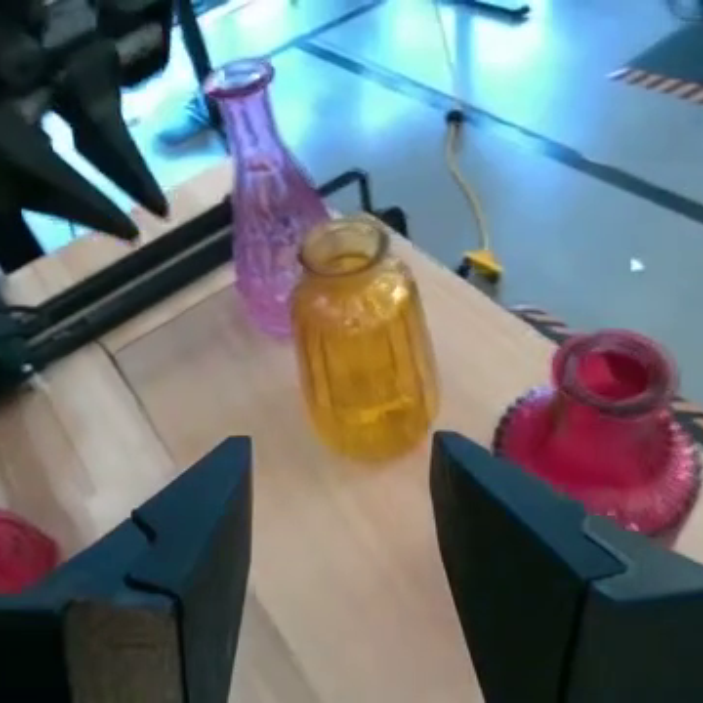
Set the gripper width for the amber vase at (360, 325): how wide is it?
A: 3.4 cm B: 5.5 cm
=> B
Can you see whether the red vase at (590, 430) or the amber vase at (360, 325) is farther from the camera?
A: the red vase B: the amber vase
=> B
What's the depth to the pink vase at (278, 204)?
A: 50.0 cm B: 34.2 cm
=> B
